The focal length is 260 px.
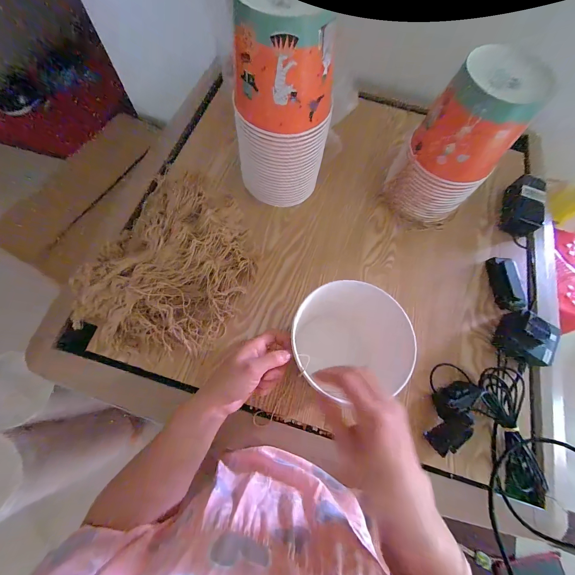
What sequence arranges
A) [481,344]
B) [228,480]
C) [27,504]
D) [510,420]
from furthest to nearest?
[27,504] → [481,344] → [510,420] → [228,480]

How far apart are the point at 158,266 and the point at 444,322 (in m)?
0.519

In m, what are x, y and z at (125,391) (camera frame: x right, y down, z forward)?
(-0.465, 0.299, 0.760)

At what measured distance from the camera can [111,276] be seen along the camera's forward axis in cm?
43.2

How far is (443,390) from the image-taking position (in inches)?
17.47

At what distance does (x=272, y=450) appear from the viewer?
421 mm

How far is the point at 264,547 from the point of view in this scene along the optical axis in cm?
26.1

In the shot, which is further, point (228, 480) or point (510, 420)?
point (510, 420)

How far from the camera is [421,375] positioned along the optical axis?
1.518 feet

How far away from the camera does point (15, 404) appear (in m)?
0.568

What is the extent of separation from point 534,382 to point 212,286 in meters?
0.606

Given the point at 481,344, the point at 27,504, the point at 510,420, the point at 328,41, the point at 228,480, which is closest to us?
the point at 328,41

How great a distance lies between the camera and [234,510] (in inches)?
11.51

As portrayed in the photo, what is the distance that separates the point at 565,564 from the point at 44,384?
4.485ft

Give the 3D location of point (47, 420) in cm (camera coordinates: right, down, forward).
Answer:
(-56.3, 31.1, 62.0)

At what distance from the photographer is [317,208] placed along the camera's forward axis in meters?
0.571

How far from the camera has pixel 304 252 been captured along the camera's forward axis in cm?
53.2

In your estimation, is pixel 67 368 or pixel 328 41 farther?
pixel 67 368

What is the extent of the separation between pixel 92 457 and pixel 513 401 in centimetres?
94.3

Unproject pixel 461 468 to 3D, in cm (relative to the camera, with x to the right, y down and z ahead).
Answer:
(27.7, 28.8, 42.0)

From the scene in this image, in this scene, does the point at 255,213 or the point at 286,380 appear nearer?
the point at 286,380

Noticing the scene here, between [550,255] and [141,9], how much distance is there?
109.7cm

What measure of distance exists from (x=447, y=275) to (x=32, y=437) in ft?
3.186
